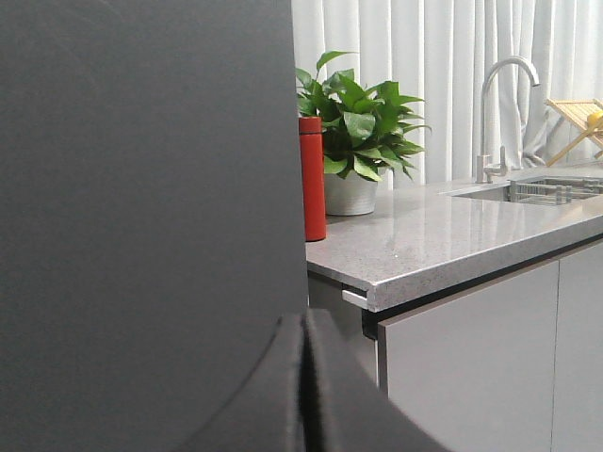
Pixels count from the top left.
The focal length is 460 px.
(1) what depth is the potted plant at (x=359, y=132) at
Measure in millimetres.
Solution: 1005mm, roughly.
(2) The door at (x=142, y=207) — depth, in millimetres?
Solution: The door at (x=142, y=207) sits about 412mm away.
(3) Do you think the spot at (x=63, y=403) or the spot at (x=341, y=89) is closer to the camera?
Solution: The spot at (x=63, y=403), I think.
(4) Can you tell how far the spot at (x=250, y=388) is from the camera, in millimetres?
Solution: Estimated at 78mm.
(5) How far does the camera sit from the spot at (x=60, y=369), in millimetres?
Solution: I'd say 382mm.
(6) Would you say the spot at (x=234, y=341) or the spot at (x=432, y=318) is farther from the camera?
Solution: It would be the spot at (x=432, y=318).
